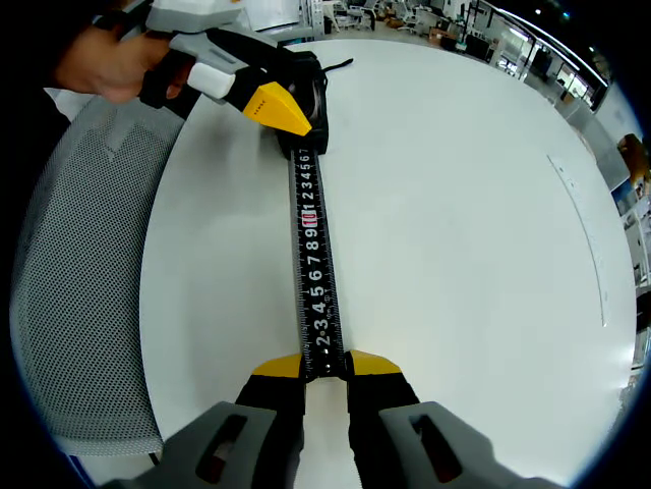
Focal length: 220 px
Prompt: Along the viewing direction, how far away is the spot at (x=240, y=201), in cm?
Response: 16.8 cm.

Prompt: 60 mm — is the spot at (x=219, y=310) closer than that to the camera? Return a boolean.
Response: False

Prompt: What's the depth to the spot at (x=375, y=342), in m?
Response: 0.126 m.

